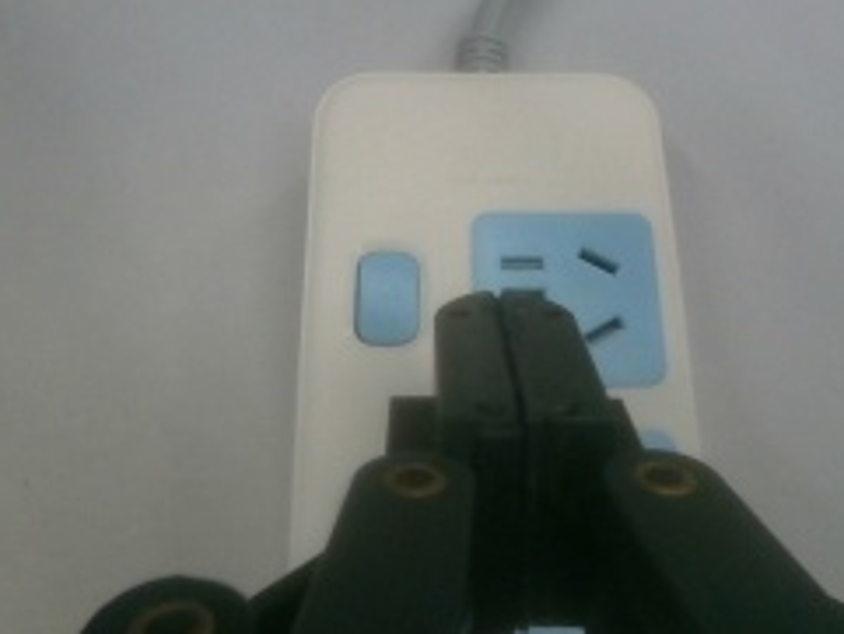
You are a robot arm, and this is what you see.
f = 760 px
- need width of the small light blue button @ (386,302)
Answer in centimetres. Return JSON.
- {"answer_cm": 1.1}
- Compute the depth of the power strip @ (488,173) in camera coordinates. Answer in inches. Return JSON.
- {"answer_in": 6.0}
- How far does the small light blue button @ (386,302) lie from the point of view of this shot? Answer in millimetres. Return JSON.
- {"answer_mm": 142}
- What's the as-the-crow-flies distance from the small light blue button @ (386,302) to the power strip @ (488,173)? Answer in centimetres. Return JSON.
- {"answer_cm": 3.4}
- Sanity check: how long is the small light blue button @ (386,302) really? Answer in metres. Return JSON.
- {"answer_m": 0.018}
